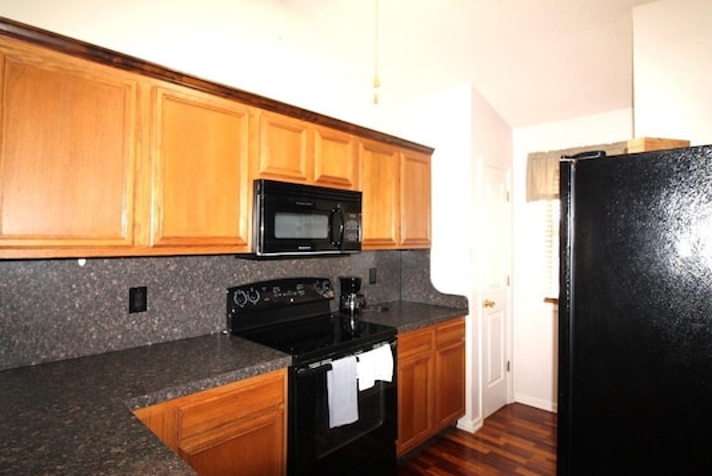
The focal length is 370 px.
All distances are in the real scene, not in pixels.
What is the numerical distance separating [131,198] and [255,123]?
737 mm

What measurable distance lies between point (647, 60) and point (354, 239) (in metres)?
1.83

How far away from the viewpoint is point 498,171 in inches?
132

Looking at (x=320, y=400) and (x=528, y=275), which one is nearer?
(x=320, y=400)

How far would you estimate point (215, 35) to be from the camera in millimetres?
2157

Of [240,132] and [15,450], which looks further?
[240,132]

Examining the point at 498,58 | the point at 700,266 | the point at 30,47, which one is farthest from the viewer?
the point at 498,58

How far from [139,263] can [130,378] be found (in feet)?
2.01

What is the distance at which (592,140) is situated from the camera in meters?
3.20

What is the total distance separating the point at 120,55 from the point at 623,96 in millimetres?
3373

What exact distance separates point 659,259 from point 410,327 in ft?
5.30

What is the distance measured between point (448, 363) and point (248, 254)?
1.71m

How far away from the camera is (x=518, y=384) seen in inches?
140

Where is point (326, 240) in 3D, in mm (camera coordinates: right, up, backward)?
(-184, -16, -2247)

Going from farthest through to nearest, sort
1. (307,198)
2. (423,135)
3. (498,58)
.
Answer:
(423,135) > (498,58) > (307,198)

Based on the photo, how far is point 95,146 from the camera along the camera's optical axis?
4.79ft

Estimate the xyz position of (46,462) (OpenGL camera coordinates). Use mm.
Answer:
(-753, -543, -893)

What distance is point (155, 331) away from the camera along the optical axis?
1.87 meters

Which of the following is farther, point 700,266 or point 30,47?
point 30,47

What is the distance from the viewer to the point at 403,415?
7.91 ft

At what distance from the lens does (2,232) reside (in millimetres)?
1269

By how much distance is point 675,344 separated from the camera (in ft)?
3.04

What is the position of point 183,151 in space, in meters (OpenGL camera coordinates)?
(-0.80, 0.40, -1.70)
